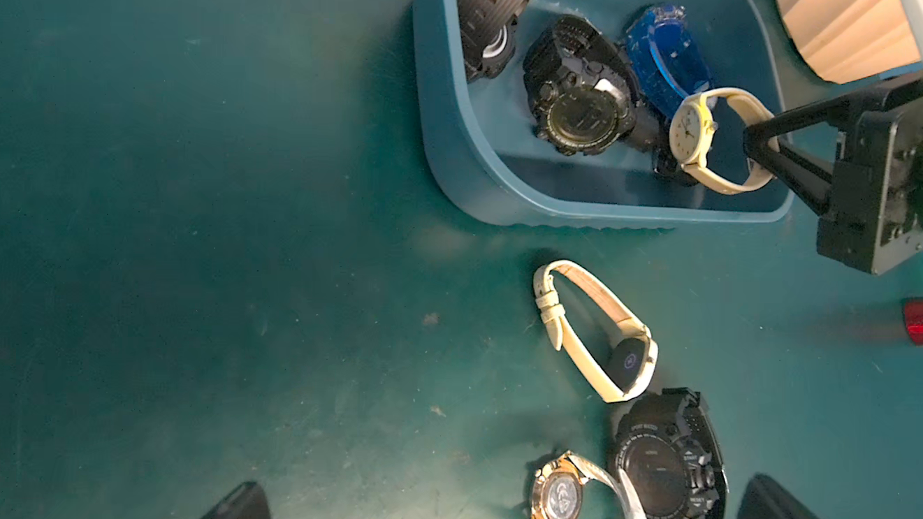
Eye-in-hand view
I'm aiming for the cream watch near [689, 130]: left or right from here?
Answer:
Right.
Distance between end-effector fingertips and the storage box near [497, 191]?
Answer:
4.4in.
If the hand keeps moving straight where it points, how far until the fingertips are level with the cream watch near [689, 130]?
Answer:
7.4in.
